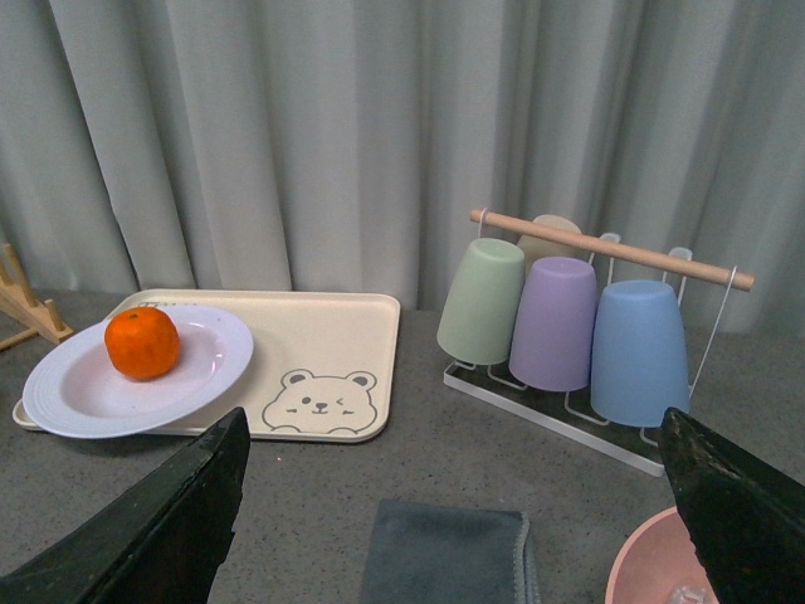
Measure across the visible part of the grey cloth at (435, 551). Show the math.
True size ≈ 11.9 cm
Edge pixels: (369, 551), (532, 551)
Size in pixels = 532 - 369 = 163 px
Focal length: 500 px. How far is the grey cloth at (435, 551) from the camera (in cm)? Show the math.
Distance from the camera = focal length * true size / size in pixels = 500 * 11.9 / 163 = 36.5 cm
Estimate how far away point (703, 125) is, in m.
0.551
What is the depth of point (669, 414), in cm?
9.9
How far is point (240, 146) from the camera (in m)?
0.588
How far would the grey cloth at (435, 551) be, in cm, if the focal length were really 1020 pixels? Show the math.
Distance from the camera = focal length * true size / size in pixels = 1020 * 11.9 / 163 = 74.5 cm
